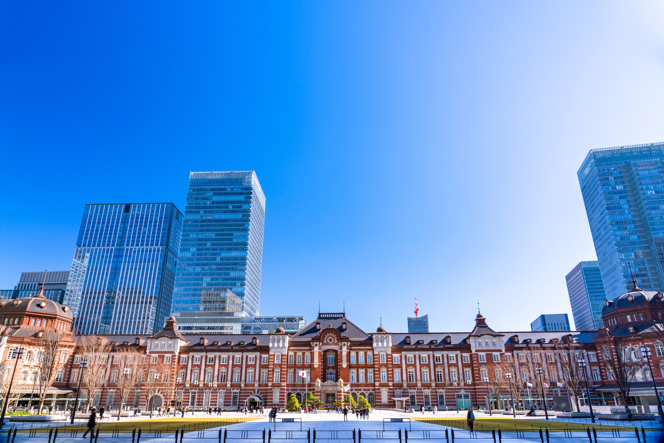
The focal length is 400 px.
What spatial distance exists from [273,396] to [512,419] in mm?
42272

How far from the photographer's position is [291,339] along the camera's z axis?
79.1m

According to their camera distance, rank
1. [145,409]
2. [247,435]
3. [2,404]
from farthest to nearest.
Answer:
[145,409], [2,404], [247,435]

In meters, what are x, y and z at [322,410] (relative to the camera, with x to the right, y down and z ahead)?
(-1.70, 32.78, 69.38)

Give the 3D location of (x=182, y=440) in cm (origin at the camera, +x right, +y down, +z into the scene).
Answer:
(-1037, 1522, 2777)

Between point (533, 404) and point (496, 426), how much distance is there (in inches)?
1586

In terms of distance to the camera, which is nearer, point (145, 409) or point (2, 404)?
point (2, 404)

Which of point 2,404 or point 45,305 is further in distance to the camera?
point 45,305

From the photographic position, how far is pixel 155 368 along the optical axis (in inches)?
2904

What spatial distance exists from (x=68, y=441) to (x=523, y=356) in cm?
7352

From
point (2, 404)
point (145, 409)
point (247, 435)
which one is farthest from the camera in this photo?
point (145, 409)

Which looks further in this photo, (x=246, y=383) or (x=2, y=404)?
(x=246, y=383)

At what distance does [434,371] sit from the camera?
7600cm

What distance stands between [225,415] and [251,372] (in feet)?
52.0

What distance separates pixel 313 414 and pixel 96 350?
43472 mm

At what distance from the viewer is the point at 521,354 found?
249ft

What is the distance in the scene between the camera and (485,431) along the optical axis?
1340 inches

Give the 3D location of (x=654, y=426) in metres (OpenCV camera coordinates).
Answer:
(29.34, 18.62, 36.34)

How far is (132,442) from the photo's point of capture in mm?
24469

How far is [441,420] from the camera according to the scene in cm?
4697

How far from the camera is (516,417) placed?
5428 cm

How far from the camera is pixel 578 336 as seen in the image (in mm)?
79812

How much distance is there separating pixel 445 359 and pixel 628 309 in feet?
118
